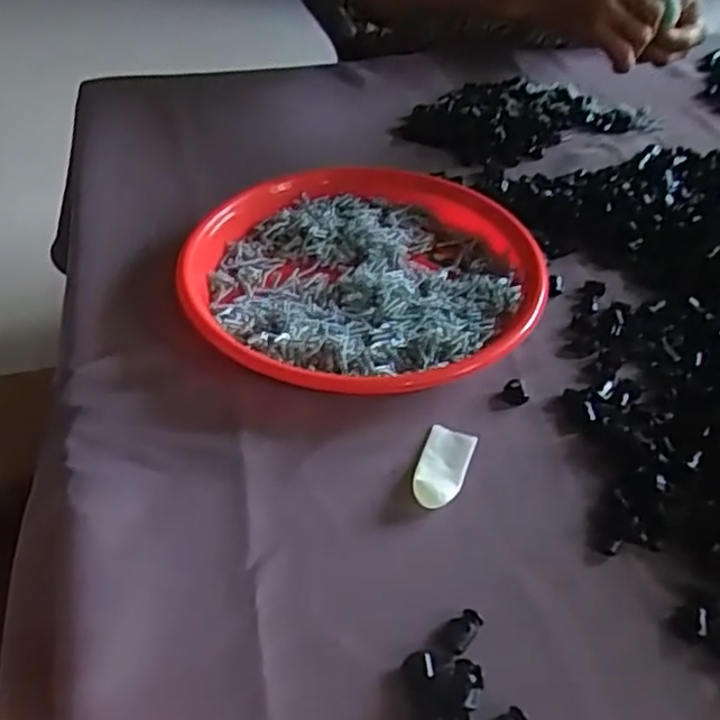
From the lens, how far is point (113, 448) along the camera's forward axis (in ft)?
1.339

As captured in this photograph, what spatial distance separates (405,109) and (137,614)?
52.6cm

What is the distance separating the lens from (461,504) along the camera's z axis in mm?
386

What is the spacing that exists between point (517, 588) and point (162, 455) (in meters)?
0.198

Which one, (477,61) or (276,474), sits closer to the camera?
(276,474)

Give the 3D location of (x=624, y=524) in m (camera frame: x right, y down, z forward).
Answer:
(0.131, 0.082, 0.369)

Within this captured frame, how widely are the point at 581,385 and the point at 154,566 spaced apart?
26.1cm

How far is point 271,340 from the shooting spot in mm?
450

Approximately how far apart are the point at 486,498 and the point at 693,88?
1.835 feet

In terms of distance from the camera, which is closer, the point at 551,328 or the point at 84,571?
the point at 84,571

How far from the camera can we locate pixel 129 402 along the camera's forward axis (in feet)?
1.410

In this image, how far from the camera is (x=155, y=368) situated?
0.446 metres

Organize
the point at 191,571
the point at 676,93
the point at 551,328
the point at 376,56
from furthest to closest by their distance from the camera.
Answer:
1. the point at 376,56
2. the point at 676,93
3. the point at 551,328
4. the point at 191,571

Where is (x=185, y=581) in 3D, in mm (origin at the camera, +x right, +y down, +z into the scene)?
(-83, 105, 352)

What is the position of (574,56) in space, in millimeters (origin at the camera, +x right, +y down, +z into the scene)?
(222, -314, 766)

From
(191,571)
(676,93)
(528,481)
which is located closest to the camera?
(191,571)

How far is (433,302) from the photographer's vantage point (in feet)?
1.573

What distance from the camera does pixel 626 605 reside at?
0.347 meters

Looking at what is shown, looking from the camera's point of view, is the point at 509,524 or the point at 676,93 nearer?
the point at 509,524

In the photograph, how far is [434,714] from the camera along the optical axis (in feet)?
1.001

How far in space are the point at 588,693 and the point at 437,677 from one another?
0.212 ft

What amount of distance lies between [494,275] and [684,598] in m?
0.233

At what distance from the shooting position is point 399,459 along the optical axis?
0.406m
